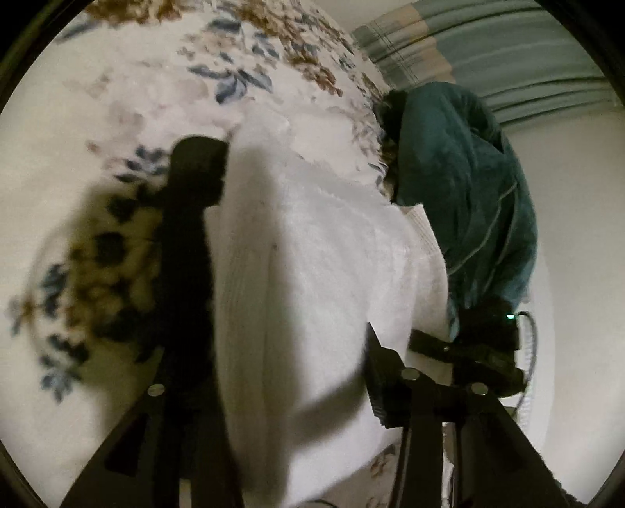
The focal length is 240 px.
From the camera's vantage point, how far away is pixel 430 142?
1.116 feet

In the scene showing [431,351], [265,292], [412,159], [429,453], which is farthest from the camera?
[412,159]

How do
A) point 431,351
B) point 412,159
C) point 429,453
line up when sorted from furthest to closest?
point 412,159 → point 431,351 → point 429,453

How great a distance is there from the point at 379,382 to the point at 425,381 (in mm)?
18

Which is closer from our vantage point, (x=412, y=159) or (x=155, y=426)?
(x=155, y=426)

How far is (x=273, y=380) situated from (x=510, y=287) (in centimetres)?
71.2

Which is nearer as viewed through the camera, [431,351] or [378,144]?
[431,351]

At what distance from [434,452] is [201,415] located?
0.250 ft

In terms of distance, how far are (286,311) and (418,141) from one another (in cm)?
38.7

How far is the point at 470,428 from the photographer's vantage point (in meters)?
0.054

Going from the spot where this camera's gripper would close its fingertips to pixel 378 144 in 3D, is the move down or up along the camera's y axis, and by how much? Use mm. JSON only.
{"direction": "up", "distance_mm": 235}

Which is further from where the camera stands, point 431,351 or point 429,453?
point 431,351

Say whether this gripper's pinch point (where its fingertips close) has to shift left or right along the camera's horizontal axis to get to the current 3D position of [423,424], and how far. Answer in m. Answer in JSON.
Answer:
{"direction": "right", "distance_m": 0.034}

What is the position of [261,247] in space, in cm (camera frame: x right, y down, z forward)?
(-2.0, -0.6, 9.6)

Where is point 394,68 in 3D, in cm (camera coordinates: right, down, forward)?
(27.3, -64.6, 56.6)

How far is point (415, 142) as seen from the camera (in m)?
0.340

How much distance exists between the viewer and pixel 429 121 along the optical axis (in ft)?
1.141

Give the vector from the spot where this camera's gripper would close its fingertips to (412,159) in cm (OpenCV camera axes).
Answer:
(16.3, -20.3, 20.9)

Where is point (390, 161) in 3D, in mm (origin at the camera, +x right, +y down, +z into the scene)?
(133, -172, 370)

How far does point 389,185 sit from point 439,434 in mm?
357

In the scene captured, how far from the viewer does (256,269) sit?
93mm

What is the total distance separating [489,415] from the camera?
0.053 m

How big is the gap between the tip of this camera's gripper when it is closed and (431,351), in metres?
0.131

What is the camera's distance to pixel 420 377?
0.080 metres

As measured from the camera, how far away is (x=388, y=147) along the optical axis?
384mm

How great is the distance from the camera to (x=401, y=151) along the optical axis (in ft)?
1.150

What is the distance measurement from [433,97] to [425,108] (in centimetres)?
6.7
